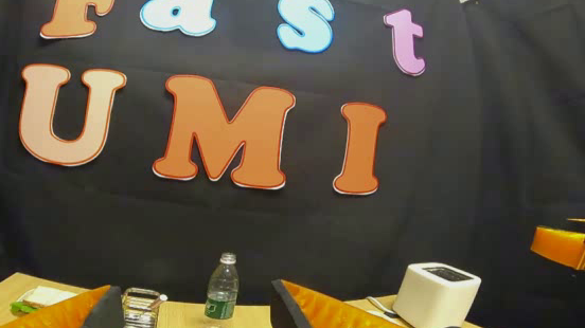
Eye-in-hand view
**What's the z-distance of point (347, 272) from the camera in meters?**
I'd estimate 1.048 meters.

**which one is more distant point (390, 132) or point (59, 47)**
Point (390, 132) is more distant.

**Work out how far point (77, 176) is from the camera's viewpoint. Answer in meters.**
Estimated at 0.790 meters.

